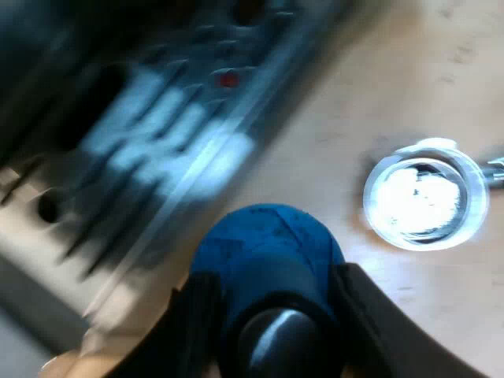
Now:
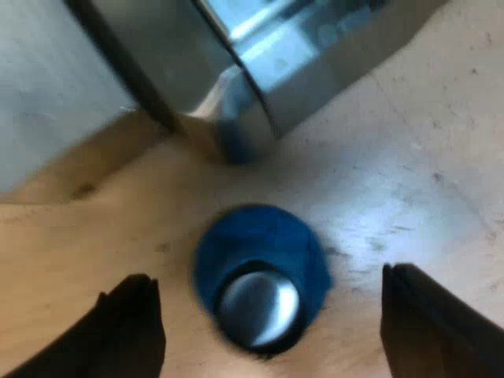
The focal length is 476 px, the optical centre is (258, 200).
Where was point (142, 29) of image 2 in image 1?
[35, 329]
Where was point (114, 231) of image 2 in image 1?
out of view
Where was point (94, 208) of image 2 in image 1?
out of view
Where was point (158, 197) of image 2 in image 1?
out of view
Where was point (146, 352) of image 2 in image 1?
on the gripper
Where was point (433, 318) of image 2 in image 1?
on the gripper
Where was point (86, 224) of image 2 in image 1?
out of view
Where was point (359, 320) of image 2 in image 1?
out of view
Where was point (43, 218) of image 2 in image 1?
out of view
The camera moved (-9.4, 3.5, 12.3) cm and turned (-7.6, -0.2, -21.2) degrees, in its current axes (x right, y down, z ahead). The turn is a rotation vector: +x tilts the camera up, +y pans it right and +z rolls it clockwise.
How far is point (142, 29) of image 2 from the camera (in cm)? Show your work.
In image 1: (35, 329)
Lens distortion: small
Corrected for the turn = (35, 329) rotated by (7.6, 0.2, 21.2) degrees = (21, 178)
Shift in y = 178 - 29 = 149 px
Pixels from centre = 178 - 200 = -22 px
Depth = (focal length * move down - pixels from centre * move ahead) / shift = (476 * 3.5 - (-22) * 12.3) / 149 = (1666 - (-270.6)) / 149 = 1936.6 / 149 = 13.0 cm
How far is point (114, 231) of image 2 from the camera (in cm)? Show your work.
In image 1: out of view, so can't triangulate
Depth ~ 18.7 cm
